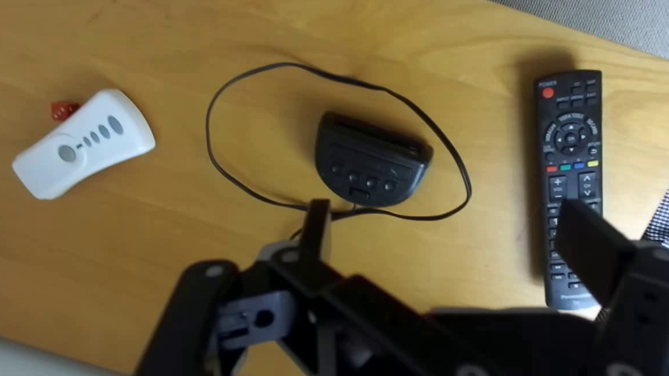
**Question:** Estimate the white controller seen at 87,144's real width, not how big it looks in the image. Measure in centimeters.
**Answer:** 5.1 cm

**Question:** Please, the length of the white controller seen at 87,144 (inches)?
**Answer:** 5.2 in

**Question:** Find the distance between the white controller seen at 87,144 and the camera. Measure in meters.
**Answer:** 0.369 m

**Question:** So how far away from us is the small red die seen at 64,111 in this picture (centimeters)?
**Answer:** 37.7 cm

